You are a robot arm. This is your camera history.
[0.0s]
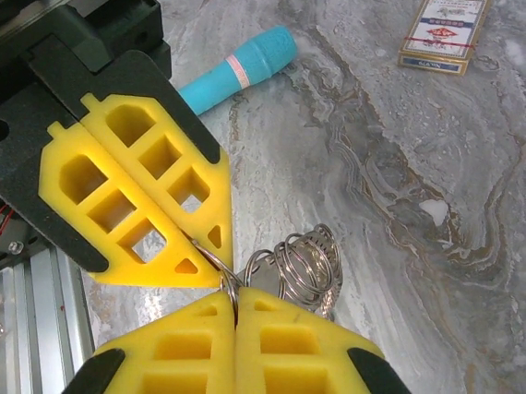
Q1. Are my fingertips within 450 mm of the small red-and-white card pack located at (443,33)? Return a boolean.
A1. true

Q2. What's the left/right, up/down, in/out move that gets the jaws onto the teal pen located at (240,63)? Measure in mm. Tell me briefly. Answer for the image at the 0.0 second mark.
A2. 9 mm right, 16 mm up and 306 mm forward from the fingertips.

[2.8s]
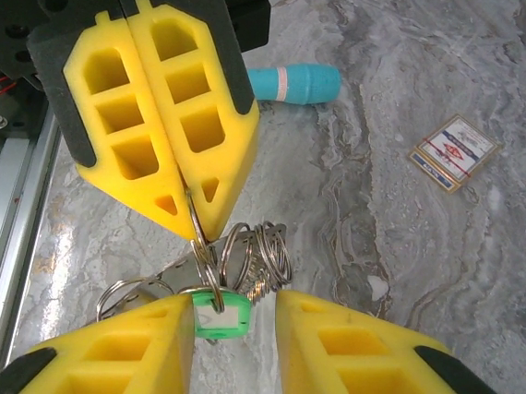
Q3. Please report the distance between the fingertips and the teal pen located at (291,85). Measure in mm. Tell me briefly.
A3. Around 323 mm to the teal pen located at (291,85).

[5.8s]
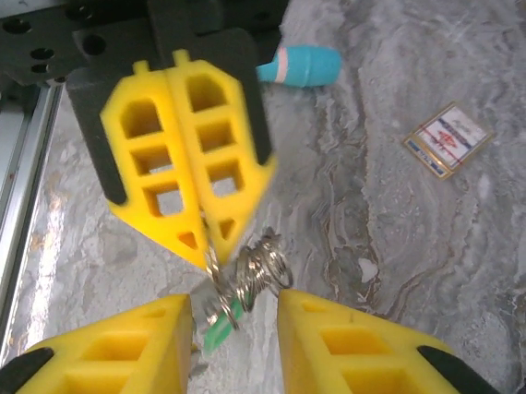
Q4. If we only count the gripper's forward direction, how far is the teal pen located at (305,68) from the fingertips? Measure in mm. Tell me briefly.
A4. Approximately 321 mm.

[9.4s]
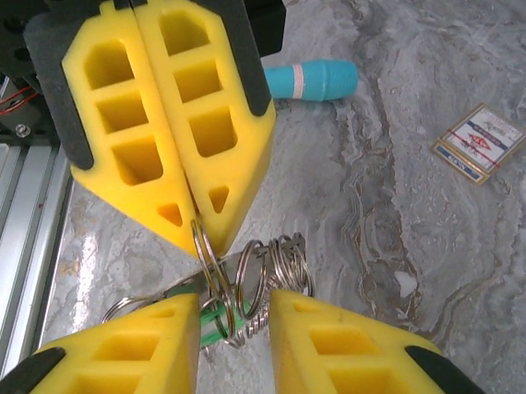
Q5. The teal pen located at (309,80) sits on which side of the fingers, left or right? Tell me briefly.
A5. Right, that's it.

